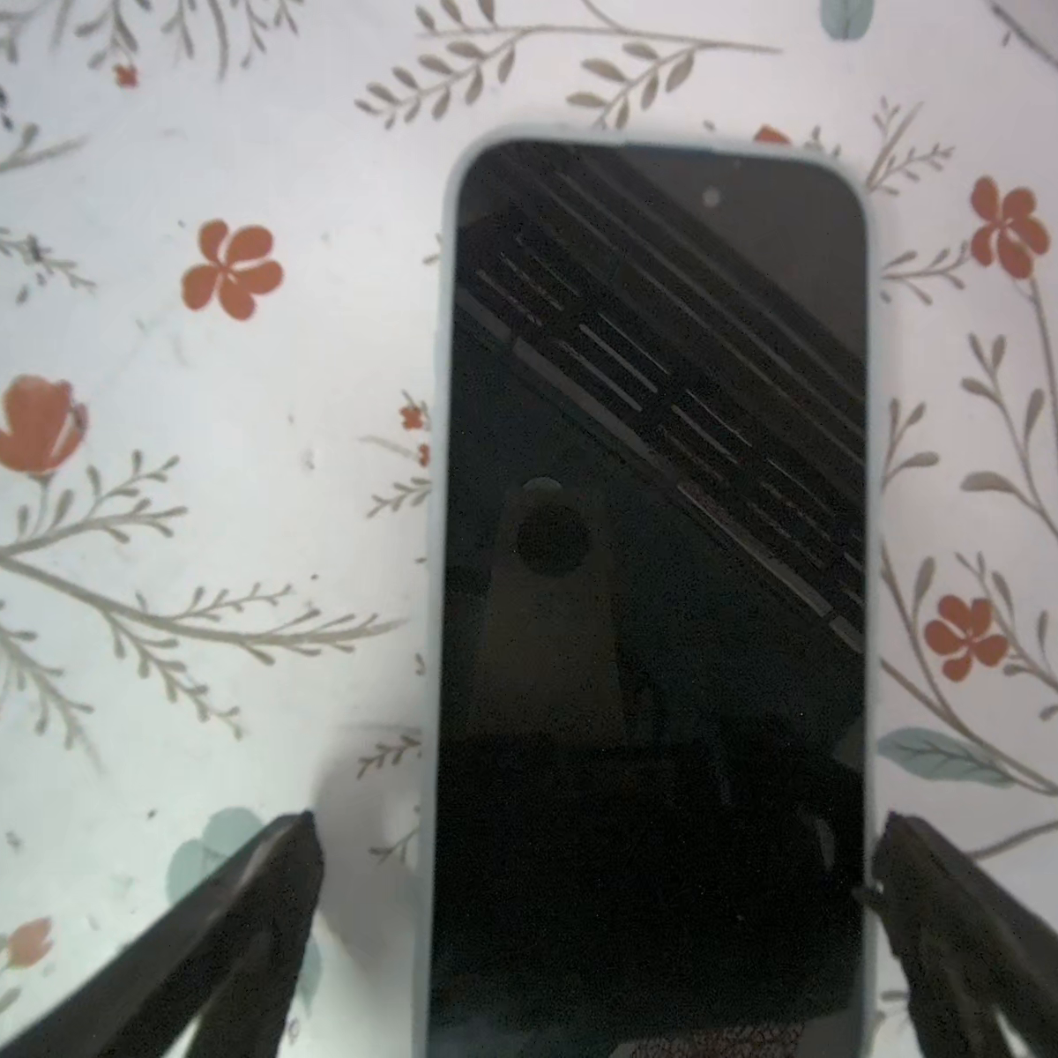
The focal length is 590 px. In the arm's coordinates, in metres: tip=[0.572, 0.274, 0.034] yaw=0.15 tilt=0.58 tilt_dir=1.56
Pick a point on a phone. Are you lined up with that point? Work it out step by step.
Phone: at (645, 824)
Spot straight below the gripper: (593, 837)
Error right in the image ≈ 0.009 m
Error up in the image ≈ 0.002 m
Image right, in the arm's axes = (cos(yaw), sin(yaw)) = (cos(0.15), sin(0.15)) = (0.989, 0.149)
Image up, in the arm's axes = (-sin(yaw), cos(yaw)) = (-0.149, 0.989)
Move = error right × image right + error up × image up = 0.009 × (0.989, 0.149) + 0.002 × (-0.149, 0.989) = (0.009, 0.003) m
New position = tip + move = (0.572, 0.274) + (0.009, 0.003) = (0.581, 0.277) m
Length of the move = √(0.009² + 0.003²) = 0.009 m
Lined up (within 0.02 m)? 0.009 < 0.02, so yes
